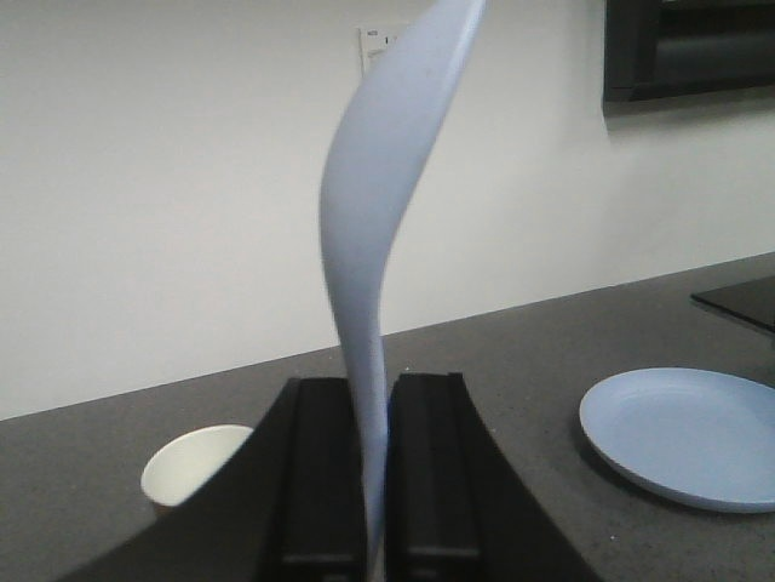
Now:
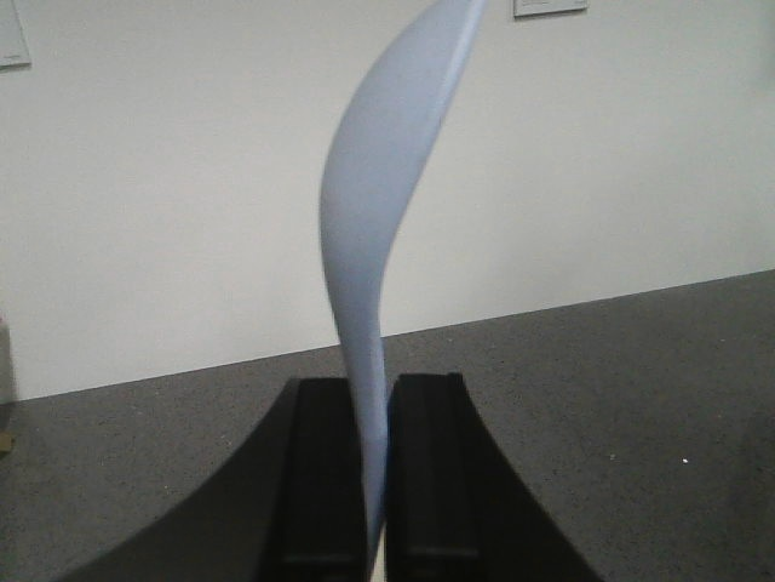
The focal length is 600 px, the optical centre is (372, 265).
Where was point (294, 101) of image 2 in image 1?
[186, 160]
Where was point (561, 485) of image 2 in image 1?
hidden
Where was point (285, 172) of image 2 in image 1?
[180, 219]
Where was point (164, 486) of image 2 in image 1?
[70, 484]
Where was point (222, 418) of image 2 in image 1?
[125, 431]
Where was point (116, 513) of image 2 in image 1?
[27, 507]
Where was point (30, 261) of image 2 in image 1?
out of view
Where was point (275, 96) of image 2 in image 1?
[169, 157]
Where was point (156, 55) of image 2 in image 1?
[66, 125]
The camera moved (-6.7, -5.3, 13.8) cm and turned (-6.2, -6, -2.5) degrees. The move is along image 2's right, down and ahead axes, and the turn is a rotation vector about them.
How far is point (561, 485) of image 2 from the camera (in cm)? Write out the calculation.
Match in image 1: hidden, so can't triangulate
Depth by eye ≈ 50.4 cm
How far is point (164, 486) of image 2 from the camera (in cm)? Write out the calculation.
Match in image 1: (70, 484)
Lens distortion: small
Without the rotation = (70, 484) rotated by (6.2, 6, 2.5) degrees = (146, 394)
Parallax in y = 394 − 486 = -92 px
Pixels from centre = 394 − 265 = 129 px
Depth = (focal length × move down − pixels from centre × move ahead) ÷ parallax = (600 × (-5.3) − 129 × 13.8) ÷ (-92) = (-3180 − 1780.2) ÷ (-92) = -4960.2 ÷ (-92) = 53.9 cm
